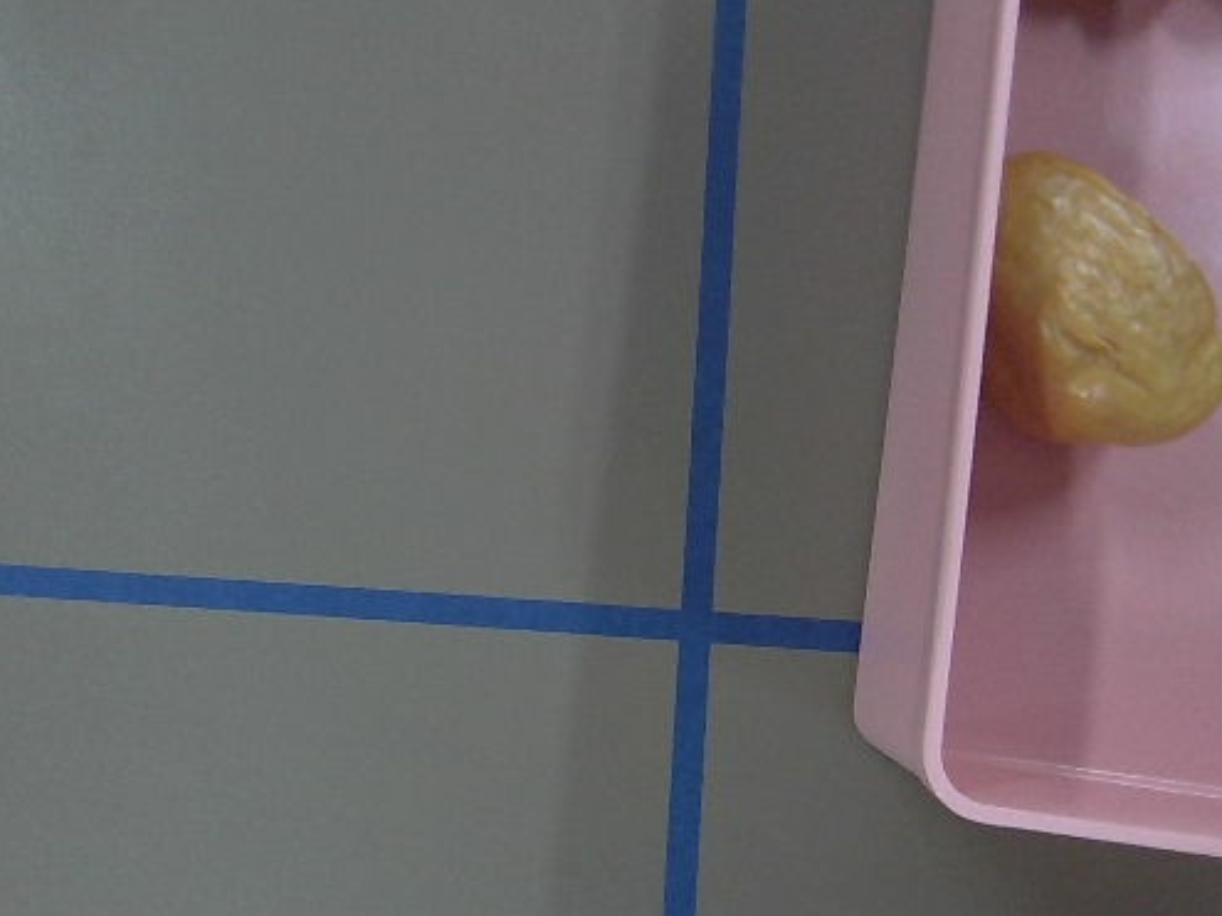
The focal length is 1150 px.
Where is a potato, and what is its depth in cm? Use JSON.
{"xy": [1104, 297], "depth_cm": 31.1}
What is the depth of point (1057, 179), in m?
0.318
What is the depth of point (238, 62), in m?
0.386
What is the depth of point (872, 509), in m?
0.364
